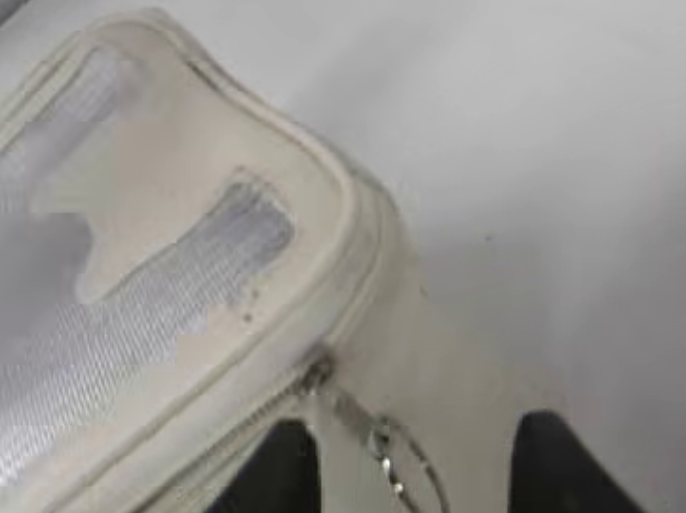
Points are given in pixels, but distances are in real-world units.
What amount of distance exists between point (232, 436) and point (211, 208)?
2.33 inches

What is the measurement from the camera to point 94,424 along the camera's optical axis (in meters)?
0.204

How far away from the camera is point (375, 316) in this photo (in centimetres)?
21.3

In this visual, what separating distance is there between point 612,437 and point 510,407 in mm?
38

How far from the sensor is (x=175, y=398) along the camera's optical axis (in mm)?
192

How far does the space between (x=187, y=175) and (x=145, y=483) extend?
0.082 m

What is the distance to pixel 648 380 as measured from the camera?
0.310 meters

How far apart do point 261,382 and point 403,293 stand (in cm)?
4.8

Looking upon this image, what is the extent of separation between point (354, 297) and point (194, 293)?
1.46 inches

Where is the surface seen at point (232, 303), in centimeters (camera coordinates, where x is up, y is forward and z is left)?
(-1.0, 20.3, 2.4)

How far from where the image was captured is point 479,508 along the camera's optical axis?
0.913ft

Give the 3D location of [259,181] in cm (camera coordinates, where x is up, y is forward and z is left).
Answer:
(1.8, 22.4, 2.0)

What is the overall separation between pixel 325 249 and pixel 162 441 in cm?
5.1

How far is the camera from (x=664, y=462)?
28.9cm

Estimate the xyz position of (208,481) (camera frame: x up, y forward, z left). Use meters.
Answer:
(-0.049, 0.203, 0.029)

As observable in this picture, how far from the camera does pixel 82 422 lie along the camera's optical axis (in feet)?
0.680

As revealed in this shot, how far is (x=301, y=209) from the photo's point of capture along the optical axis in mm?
208

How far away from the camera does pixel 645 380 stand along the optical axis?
31.1 centimetres
